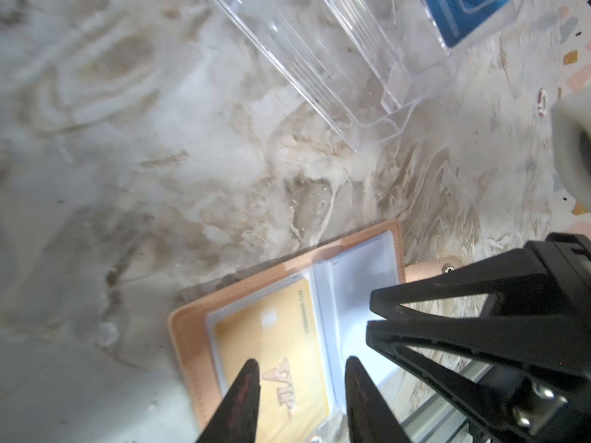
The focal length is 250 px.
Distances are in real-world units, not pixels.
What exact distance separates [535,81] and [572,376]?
462 millimetres

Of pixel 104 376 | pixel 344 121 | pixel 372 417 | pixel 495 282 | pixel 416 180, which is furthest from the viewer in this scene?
pixel 416 180

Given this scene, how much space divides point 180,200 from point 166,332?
0.053 metres

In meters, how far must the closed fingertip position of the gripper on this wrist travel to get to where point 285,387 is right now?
0.053

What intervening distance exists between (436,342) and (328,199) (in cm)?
9.0

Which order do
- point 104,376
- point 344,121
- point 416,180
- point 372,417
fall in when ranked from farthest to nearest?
1. point 416,180
2. point 344,121
3. point 104,376
4. point 372,417

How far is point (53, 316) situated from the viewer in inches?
3.47

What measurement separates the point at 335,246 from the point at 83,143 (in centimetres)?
12.8

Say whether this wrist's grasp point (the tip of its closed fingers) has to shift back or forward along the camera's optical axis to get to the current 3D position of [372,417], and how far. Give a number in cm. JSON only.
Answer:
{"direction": "back", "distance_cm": 2.9}

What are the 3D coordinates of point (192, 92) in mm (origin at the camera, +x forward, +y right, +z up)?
(112, -45, 52)

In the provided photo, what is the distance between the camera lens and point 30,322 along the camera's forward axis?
0.279 feet

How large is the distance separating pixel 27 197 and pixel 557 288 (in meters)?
0.207

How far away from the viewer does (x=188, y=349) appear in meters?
0.110

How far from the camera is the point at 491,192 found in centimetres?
29.6

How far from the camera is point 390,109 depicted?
7.34 inches

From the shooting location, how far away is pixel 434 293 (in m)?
0.128

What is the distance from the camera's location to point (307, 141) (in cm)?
14.6

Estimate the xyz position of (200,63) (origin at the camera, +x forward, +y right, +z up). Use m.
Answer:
(0.114, -0.042, 0.065)

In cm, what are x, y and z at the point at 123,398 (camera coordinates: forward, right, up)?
(9.9, -6.9, -6.7)

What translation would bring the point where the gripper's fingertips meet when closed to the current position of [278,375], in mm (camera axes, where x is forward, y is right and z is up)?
(40, -11, -23)

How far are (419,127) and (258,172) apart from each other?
154 mm

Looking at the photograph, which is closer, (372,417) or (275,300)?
(372,417)

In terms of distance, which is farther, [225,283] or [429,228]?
[429,228]

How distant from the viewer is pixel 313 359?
14.5cm

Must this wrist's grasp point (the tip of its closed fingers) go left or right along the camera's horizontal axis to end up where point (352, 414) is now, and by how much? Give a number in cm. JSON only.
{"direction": "right", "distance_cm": 1.7}

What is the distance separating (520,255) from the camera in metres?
0.121
